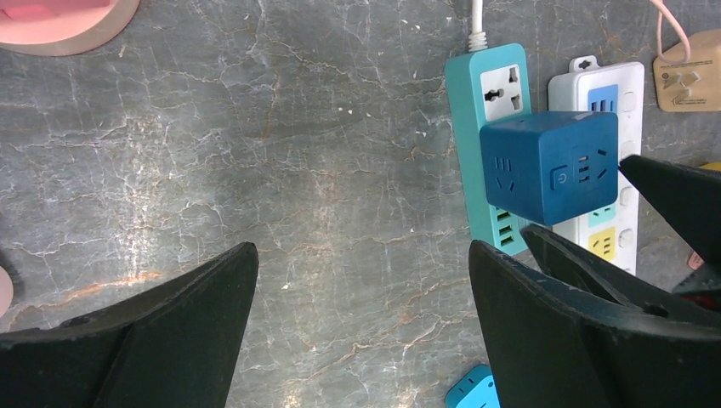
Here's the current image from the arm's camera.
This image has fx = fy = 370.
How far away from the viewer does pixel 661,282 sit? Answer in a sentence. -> It's roughly 0.430 m from the lens.
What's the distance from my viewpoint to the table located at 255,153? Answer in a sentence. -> That's 0.237 m.
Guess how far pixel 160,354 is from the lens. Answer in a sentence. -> It's about 0.079 m away.
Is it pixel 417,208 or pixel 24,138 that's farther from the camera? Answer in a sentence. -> The farther one is pixel 417,208.
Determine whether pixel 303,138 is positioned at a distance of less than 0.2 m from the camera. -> No
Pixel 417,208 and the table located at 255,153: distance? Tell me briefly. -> 0.128 m or so.
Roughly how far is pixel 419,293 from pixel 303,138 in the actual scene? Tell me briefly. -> Roughly 0.159 m in a straight line.
